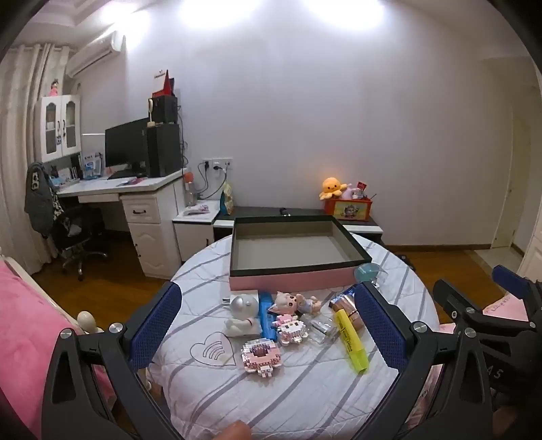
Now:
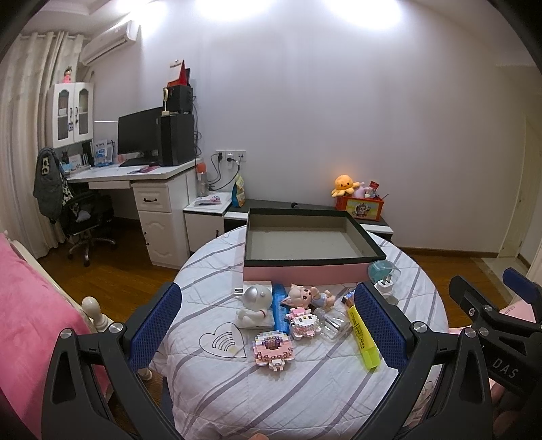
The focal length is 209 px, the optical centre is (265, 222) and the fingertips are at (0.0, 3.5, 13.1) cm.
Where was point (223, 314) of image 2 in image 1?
[212, 324]
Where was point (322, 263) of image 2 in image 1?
[309, 269]
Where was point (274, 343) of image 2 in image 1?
[262, 351]
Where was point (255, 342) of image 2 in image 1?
[243, 350]
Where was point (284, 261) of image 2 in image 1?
[270, 270]
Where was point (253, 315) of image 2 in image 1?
[240, 324]
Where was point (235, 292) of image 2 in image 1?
[223, 302]
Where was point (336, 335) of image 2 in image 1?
[323, 340]
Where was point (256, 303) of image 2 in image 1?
[243, 312]
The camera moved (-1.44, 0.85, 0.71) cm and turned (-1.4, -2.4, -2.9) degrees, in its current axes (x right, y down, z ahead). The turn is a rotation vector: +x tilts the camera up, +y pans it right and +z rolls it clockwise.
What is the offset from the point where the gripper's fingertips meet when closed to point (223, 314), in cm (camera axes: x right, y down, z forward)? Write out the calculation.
Match in image 1: (212, 324)
Lens distortion: too large to triangulate
Depth ≈ 30.6 cm
Right of the camera ≈ -6.7 cm
Down from the camera ≈ 14.6 cm
Offset = (right, down, depth) - fingertips = (-6.7, 14.6, 30.6) - (0.0, 3.5, 13.1) = (-6.7, 11.1, 17.5) cm
If I closed now, would that point be between the fingertips? no
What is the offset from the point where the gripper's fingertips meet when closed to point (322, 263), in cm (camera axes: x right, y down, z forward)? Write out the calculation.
Match in image 1: (309, 269)
Lens distortion: small
Corrected for the turn = (309, 269) rotated by (1.4, 2.4, 2.9) degrees = (316, 266)
Shift in x = 316 - 322 = -6 px, too small to triangulate
Depth ≈ 36.1 cm
Right of the camera ≈ 10.3 cm
Down from the camera ≈ 7.3 cm
Offset = (right, down, depth) - fingertips = (10.3, 7.3, 36.1) - (0.0, 3.5, 13.1) = (10.3, 3.8, 23.0) cm
If I closed now, would that point be between the fingertips? no
